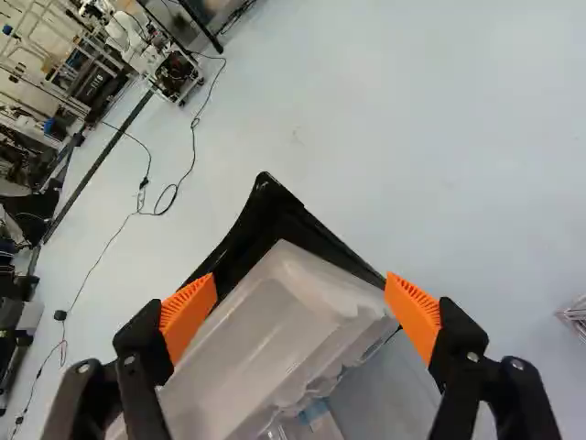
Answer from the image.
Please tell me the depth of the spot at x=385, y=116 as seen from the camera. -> approx. 113cm
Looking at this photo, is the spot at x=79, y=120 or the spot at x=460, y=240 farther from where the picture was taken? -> the spot at x=79, y=120
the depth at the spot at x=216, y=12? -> approx. 284cm
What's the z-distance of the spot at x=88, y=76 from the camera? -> approx. 481cm
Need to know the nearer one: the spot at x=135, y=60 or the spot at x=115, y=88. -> the spot at x=135, y=60
